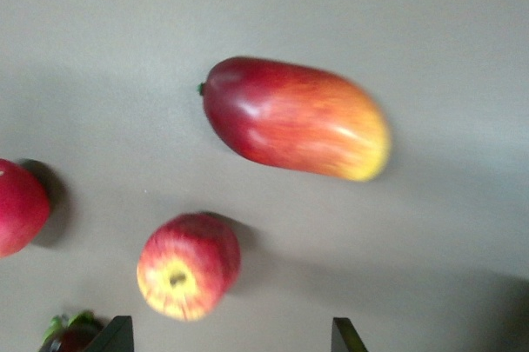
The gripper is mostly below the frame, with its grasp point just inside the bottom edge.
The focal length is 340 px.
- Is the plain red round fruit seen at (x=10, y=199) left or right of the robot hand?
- left
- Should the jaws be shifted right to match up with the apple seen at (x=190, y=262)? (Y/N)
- N
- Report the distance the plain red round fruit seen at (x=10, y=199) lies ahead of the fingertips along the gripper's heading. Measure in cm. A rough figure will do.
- roughly 9 cm
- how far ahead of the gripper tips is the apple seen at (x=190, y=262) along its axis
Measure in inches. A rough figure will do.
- roughly 2 in
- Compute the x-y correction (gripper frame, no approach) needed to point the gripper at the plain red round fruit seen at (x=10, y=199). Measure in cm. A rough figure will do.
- left by 17 cm, then up by 6 cm
